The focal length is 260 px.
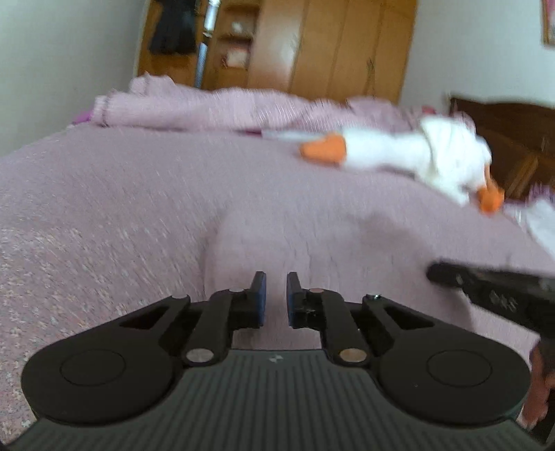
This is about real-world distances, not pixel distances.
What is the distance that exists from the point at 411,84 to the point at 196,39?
2.445m

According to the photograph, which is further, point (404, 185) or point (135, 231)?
point (404, 185)

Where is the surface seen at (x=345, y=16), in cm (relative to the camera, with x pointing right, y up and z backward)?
(70.6, 207.7, -202.3)

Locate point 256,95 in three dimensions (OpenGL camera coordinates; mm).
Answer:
(-70, 427, -836)

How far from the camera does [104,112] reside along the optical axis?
628 mm

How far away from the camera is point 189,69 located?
8.379 ft

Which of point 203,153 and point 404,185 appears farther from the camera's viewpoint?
point 404,185

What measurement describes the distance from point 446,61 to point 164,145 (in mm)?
2453

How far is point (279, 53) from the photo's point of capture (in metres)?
2.227

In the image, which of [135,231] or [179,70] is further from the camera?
[179,70]

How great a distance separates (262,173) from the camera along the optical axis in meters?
0.527

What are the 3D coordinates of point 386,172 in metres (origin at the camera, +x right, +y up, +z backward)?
(0.344, 0.143, -0.759)

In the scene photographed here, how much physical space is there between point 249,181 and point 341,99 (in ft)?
8.082

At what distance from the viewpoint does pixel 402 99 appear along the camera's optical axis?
2.459 meters

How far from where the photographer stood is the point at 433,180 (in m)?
0.756

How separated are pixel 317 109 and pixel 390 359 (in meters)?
0.930

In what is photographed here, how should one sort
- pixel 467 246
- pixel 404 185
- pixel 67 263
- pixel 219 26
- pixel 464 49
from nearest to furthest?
pixel 67 263 < pixel 467 246 < pixel 404 185 < pixel 464 49 < pixel 219 26

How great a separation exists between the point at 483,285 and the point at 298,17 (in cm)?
279.3

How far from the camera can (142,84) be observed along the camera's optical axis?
3.151ft

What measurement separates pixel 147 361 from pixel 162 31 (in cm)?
320.2

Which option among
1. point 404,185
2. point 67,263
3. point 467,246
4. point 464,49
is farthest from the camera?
point 464,49

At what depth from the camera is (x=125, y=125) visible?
0.671 metres

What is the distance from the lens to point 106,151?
48.0 centimetres
